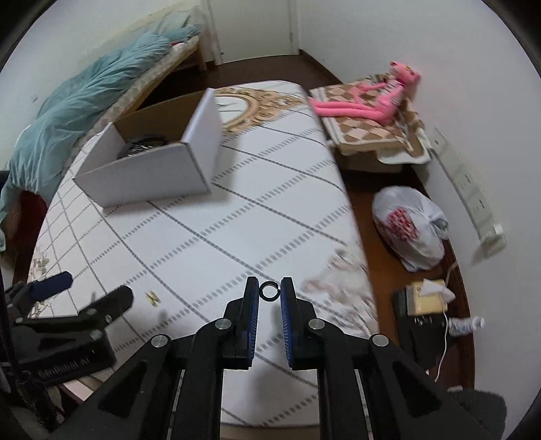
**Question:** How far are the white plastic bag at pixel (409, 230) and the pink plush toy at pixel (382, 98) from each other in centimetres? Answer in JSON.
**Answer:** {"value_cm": 42.6}

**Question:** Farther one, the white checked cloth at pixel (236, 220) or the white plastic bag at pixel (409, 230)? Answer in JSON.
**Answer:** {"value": "white plastic bag"}

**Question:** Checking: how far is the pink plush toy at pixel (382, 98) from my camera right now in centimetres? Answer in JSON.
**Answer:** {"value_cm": 49.9}

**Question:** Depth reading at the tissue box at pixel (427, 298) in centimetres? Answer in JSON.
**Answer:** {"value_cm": 43.3}

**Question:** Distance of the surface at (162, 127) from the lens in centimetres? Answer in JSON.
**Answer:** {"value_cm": 24.9}

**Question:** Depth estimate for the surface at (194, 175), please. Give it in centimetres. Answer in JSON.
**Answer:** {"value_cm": 18.8}

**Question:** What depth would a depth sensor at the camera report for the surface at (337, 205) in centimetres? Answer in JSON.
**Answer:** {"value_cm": 19.3}

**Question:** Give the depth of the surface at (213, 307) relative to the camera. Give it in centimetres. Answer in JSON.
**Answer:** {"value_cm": 15.7}

